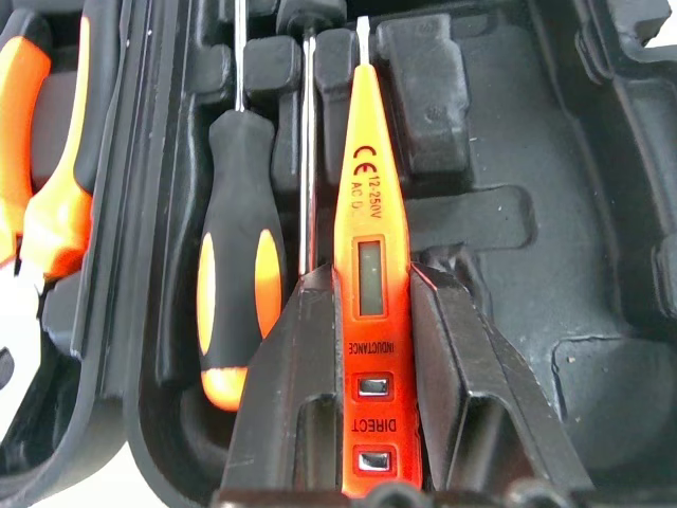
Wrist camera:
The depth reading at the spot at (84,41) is 13 cm.
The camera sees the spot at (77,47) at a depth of 15 cm.
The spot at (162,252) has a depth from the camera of 11 cm.
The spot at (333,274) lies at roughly 9 cm from the camera.
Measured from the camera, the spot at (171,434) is 10 cm away.
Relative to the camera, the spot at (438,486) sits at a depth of 7 cm.
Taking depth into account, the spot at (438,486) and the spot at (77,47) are 18 cm apart.
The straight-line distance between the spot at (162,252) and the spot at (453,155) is 8 cm.
